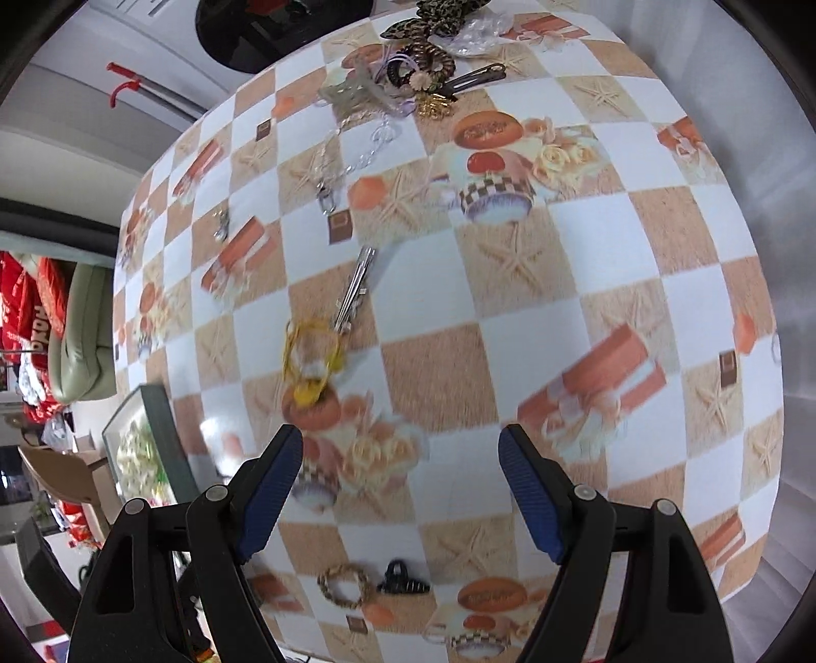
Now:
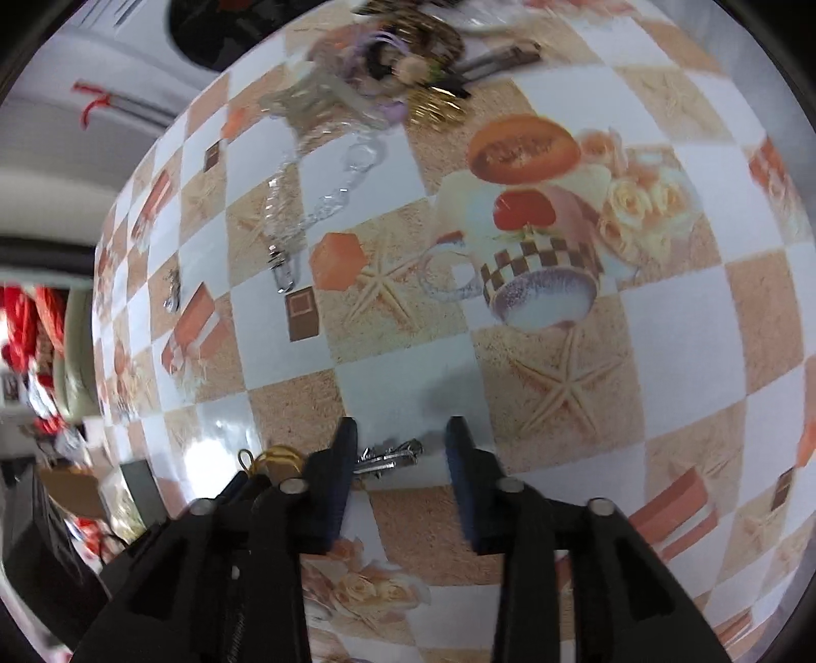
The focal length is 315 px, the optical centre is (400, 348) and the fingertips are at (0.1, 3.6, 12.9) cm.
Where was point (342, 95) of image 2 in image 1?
[375, 93]
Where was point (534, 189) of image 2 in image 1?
[492, 151]
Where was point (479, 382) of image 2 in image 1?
[459, 257]
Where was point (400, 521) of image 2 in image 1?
[404, 369]
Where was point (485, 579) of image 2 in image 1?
[472, 417]
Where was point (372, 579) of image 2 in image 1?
[378, 437]
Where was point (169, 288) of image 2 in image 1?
[217, 225]
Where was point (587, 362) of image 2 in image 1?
[528, 244]
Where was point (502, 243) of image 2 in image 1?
[472, 180]
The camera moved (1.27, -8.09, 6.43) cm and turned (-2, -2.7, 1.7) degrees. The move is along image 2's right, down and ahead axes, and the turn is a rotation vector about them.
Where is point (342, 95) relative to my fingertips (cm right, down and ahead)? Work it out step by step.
Match in image 1: (375, 93)
Lens distortion: too large to triangulate
Estimated depth ≈ 12.0 cm
Right of the camera ≈ -2.9 cm
Down from the camera ≈ -12.9 cm
Offset = (right, down, depth) - fingertips = (-2.9, -12.9, 12.0) - (0.1, 3.6, 12.9) = (-3.0, -16.5, -0.9) cm
Between the fingers? no
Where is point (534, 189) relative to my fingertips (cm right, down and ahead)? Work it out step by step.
Match in image 1: (492, 151)
Lens distortion: too large to triangulate
Estimated depth ≈ 11.5 cm
Right of the camera ≈ 5.8 cm
Down from the camera ≈ -6.9 cm
Offset = (right, down, depth) - fingertips = (5.8, -6.9, 11.5) - (0.1, 3.6, 12.9) = (5.7, -10.5, -1.4) cm
Between the fingers? no
